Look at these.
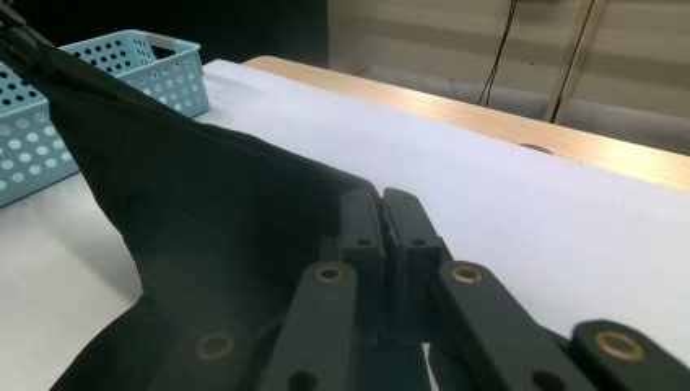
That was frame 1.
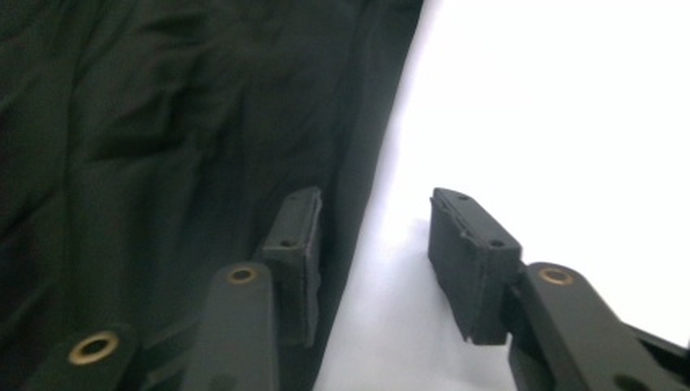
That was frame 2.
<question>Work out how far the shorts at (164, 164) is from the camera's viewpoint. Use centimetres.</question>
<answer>around 12.4 cm</answer>
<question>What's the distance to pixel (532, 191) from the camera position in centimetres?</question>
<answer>around 13.3 cm</answer>
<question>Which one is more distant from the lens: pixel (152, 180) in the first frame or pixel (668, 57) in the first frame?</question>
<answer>pixel (668, 57) in the first frame</answer>
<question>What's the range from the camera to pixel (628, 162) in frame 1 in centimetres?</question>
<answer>around 37.2 cm</answer>
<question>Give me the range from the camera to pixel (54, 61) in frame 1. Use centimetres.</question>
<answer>around 21.5 cm</answer>
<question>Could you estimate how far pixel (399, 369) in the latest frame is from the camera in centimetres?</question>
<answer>around 11.0 cm</answer>
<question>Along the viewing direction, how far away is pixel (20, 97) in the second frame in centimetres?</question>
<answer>around 15.2 cm</answer>
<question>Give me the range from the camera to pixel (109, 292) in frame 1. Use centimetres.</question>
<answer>around 26.5 cm</answer>
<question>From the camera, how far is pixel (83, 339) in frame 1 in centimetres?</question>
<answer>around 23.8 cm</answer>
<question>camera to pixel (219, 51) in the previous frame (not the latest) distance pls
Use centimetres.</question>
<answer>around 101.8 cm</answer>
